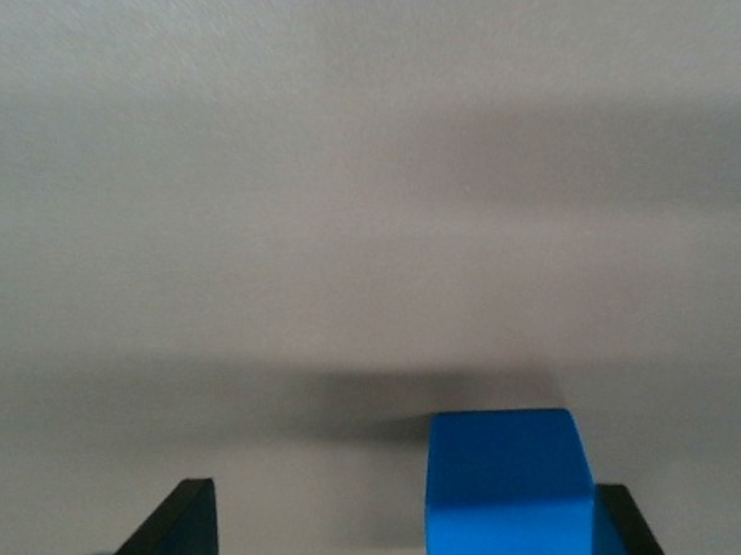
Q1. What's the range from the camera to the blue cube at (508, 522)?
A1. Approximately 6.9 in

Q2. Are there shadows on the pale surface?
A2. Yes, there are.

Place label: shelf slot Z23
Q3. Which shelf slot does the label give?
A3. Slot Z23

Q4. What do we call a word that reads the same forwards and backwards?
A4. A word that reads the same both ways is called a palindrome.

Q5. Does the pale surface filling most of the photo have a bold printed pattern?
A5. No, it looks plain, with only a faint grain and some soft shadows.

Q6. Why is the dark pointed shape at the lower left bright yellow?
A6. It isn't yellow; the pointed shape at the lower left is black or very dark.

